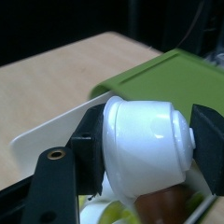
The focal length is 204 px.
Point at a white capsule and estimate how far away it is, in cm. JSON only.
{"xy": [144, 144], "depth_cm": 8.3}
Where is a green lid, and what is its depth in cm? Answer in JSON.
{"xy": [193, 84], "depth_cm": 22.0}
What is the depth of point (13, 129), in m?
0.33
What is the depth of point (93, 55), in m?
0.54
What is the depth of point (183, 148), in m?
0.09
